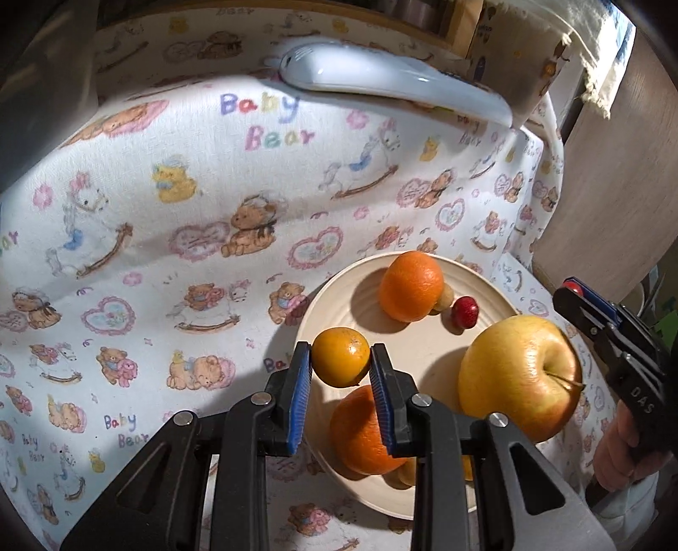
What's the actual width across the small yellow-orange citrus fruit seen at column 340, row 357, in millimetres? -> 25 mm
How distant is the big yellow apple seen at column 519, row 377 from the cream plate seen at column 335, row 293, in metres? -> 0.127 m
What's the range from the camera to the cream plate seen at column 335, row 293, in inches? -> 6.9 in
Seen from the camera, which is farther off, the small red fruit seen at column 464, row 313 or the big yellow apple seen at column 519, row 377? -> the small red fruit
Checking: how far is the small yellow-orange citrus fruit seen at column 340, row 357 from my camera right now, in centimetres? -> 10.5 cm
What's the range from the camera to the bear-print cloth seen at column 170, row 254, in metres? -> 0.099 m
